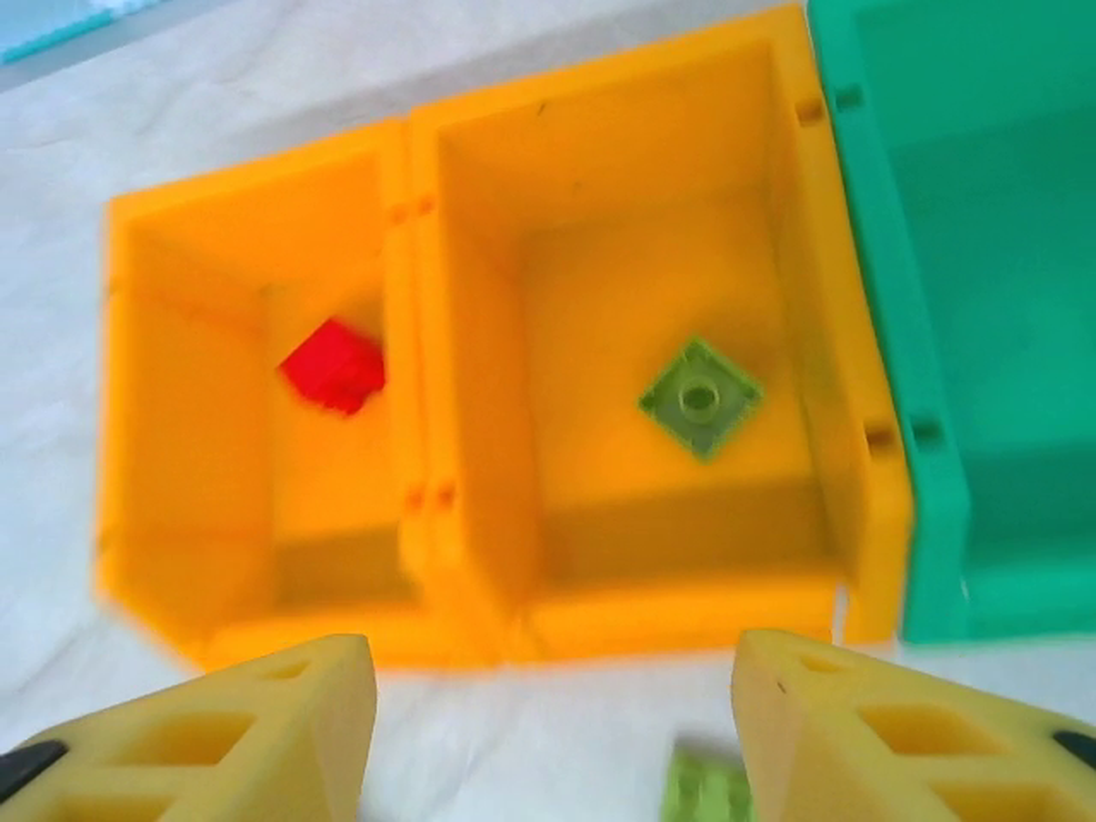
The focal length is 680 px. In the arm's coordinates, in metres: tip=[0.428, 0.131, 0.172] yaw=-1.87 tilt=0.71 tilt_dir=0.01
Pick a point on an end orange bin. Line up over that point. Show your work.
End orange bin: pixel (625, 206)
Where the gripper would land: (648, 606)
Offset right in the image ≈ -0.005 m
Offset up in the image ≈ 0.146 m
Image right, in the arm's axes = (cos(yaw), sin(yaw)) = (cos(-1.87), sin(-1.87)) = (-0.295, -0.956)
Image up, in the arm's axes = (-sin(yaw), cos(yaw)) = (0.956, -0.295)
Move = offset right · image right + offset up · image up = -0.005 · (-0.295, -0.956) + 0.146 · (0.956, -0.295) = (0.141, -0.038) m
Goal = tip + move = (0.428, 0.131) + (0.141, -0.038) = (0.569, 0.093) m
Distance to move = √(0.141² + (-0.038)²) = 0.146 m
Lined up already (within 0.02 m)? 0.146 ≥ 0.02, so no
